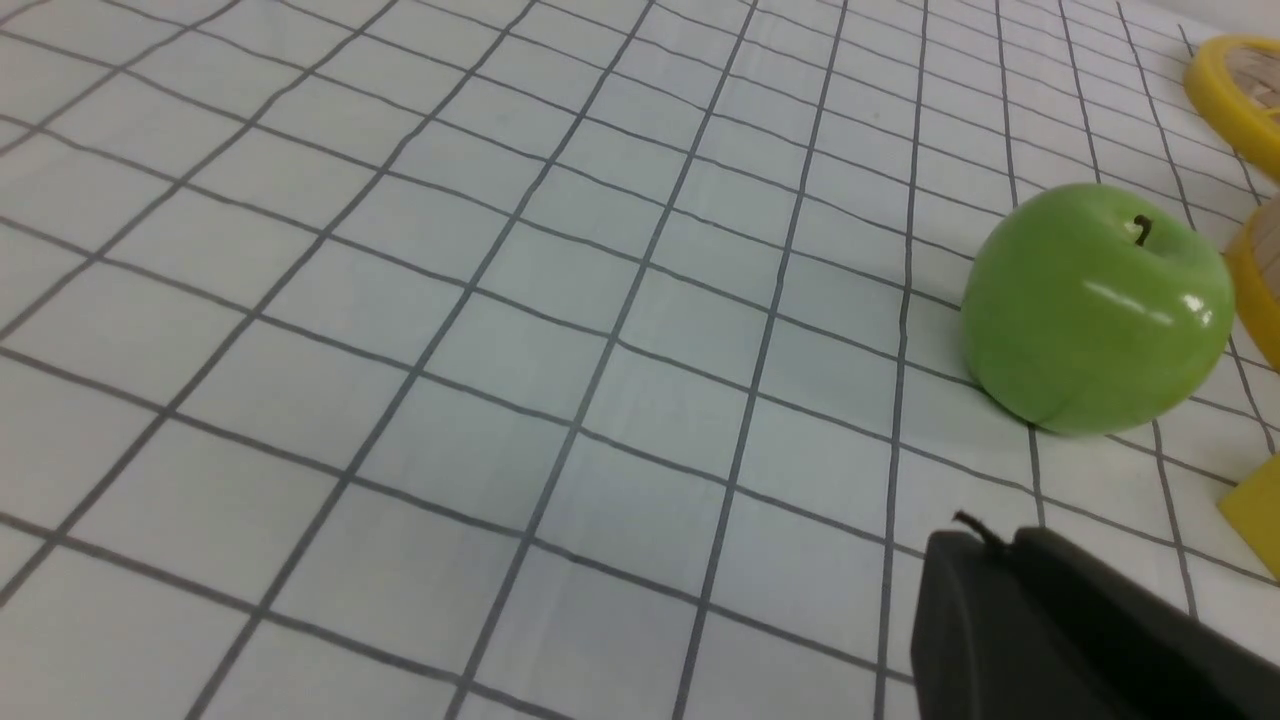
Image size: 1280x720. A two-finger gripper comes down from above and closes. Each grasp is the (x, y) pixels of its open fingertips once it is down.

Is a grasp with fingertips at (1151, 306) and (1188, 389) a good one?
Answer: No

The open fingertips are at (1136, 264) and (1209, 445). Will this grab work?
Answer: Yes

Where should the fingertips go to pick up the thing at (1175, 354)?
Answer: [[971, 234], [1213, 397]]

